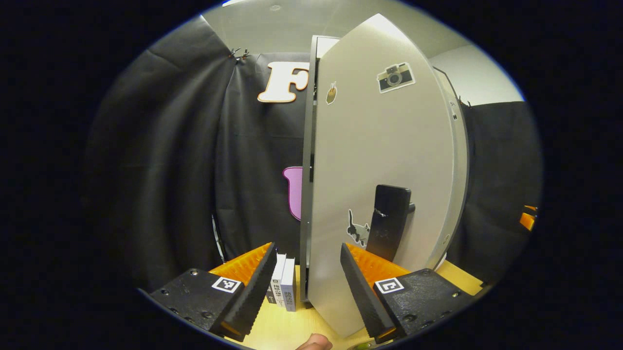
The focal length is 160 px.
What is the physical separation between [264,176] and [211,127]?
1.171ft

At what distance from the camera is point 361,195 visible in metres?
0.180

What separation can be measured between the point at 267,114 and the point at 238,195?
445mm

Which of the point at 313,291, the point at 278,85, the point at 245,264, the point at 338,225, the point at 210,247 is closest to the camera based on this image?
the point at 245,264

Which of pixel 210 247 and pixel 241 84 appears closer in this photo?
pixel 210 247

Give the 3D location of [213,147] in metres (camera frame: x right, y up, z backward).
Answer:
(-0.428, 0.148, -0.577)

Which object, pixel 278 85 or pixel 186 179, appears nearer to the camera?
pixel 186 179

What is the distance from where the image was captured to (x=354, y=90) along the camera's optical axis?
0.600ft

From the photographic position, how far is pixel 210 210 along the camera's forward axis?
56.4cm

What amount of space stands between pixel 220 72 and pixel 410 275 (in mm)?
929

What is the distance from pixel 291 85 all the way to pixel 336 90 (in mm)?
535

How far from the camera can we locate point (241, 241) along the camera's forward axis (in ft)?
2.199

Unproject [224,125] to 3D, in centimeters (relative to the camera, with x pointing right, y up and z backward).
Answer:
(-40.5, 27.3, -60.6)

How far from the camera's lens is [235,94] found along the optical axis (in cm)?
61.8

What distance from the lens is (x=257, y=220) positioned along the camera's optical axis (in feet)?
2.307

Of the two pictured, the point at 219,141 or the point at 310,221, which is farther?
the point at 219,141

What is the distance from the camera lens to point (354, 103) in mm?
187

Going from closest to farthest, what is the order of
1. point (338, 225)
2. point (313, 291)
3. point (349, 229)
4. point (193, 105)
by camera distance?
point (349, 229) → point (338, 225) → point (313, 291) → point (193, 105)

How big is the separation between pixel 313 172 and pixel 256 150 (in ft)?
1.500

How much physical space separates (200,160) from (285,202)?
0.434 metres

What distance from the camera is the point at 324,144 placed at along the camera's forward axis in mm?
269

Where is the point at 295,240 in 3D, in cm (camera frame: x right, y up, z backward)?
(-7.9, -36.8, -73.4)

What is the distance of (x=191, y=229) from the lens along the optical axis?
1.382 ft
